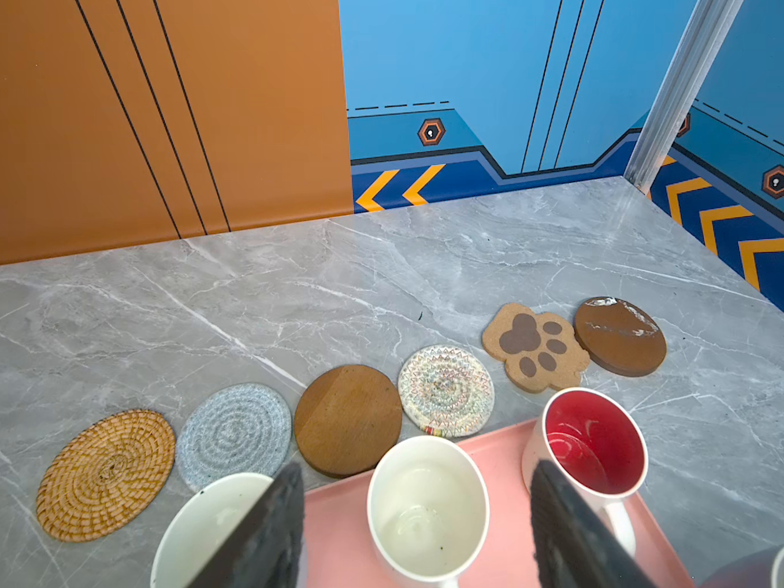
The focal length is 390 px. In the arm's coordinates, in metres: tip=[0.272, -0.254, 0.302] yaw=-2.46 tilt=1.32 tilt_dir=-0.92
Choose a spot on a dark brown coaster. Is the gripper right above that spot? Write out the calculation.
Dark brown coaster: at (350, 407)
Where the gripper would land: below the image
Error right in the image ≈ -0.044 m
Error up in the image ≈ 0.173 m
Image right, in the arm's axes = (cos(yaw), sin(yaw)) = (cos(-2.46), sin(-2.46)) = (-0.777, -0.630)
Image up, in the arm's axes = (-sin(yaw), cos(yaw)) = (0.630, -0.777)
Move = error right × image right + error up × image up = -0.044 × (-0.777, -0.630) + 0.173 × (0.630, -0.777) = (0.143, -0.107) m
Target = tip + move = (0.272, -0.254) + (0.143, -0.107) = (0.415, -0.361) m
Distance to move = √(0.143² + (-0.107)²) = 0.179 m
Lined up (within 0.02 m)? 0.179 ≥ 0.02, so no
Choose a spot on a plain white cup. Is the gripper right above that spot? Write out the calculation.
Plain white cup: at (204, 522)
Where the gripper would land: below the image
Error right in the image ≈ -0.123 m
Error up in the image ≈ 0.051 m
Image right, in the arm's axes = (cos(yaw), sin(yaw)) = (cos(-2.46), sin(-2.46)) = (-0.777, -0.630)
Image up, in the arm's axes = (-sin(yaw), cos(yaw)) = (0.630, -0.777)
Move = error right × image right + error up × image up = -0.123 × (-0.777, -0.630) + 0.051 × (0.630, -0.777) = (0.128, 0.038) m
Target = tip + move = (0.272, -0.254) + (0.128, 0.038) = (0.400, -0.216) m
Distance to move = √(0.128² + 0.038²) = 0.134 m
Lined up (within 0.02 m)? 0.134 ≥ 0.02, so no
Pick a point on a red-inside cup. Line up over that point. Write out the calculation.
Red-inside cup: at (593, 436)
Where the gripper would land: below the image
Error right in the image ≈ 0.190 m
Error up in the image ≈ 0.134 m
Image right, in the arm's axes = (cos(yaw), sin(yaw)) = (cos(-2.46), sin(-2.46)) = (-0.777, -0.630)
Image up, in the arm's axes = (-sin(yaw), cos(yaw)) = (0.630, -0.777)
Move = error right × image right + error up × image up = 0.190 × (-0.777, -0.630) + 0.134 × (0.630, -0.777) = (-0.063, -0.224) m
Target = tip + move = (0.272, -0.254) + (-0.063, -0.224) = (0.209, -0.478) m
Distance to move = √((-0.063)² + (-0.224)²) = 0.233 m
Lined up already (within 0.02 m)? 0.233 ≥ 0.02, so no
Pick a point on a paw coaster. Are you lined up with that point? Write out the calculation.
Paw coaster: at (527, 339)
Where the gripper would land: below the image
Error right in the image ≈ 0.164 m
Error up in the image ≈ 0.262 m
Image right, in the arm's axes = (cos(yaw), sin(yaw)) = (cos(-2.46), sin(-2.46)) = (-0.777, -0.630)
Image up, in the arm's axes = (-sin(yaw), cos(yaw)) = (0.630, -0.777)
Move = error right × image right + error up × image up = 0.164 × (-0.777, -0.630) + 0.262 × (0.630, -0.777) = (0.038, -0.307) m
Target = tip + move = (0.272, -0.254) + (0.038, -0.307) = (0.310, -0.561) m
Distance to move = √(0.038² + (-0.307)²) = 0.309 m
Lined up (within 0.02 m)? 0.309 ≥ 0.02, so no
